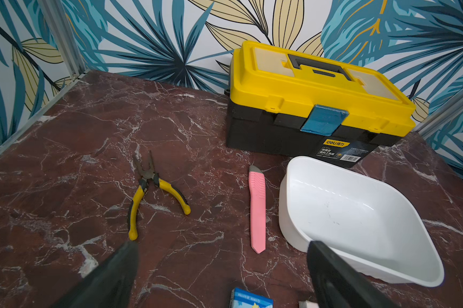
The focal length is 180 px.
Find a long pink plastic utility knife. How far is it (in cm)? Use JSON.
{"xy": [257, 177], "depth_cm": 37.2}
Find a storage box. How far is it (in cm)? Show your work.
Position in the image: (322, 108)
Edge pixels: (229, 92), (414, 124)
Apparent size = √((414 - 229)² + (124 - 92)²) = 188 px
Real size ≈ 35.6 cm
Depth = focal length · real size / apparent size = 180 · 35.6 / 188 = 34.1 cm
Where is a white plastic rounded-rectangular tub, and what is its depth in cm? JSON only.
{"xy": [338, 207], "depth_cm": 37.4}
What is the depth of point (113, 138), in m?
0.384
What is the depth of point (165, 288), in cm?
24.5
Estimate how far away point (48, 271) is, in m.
0.235
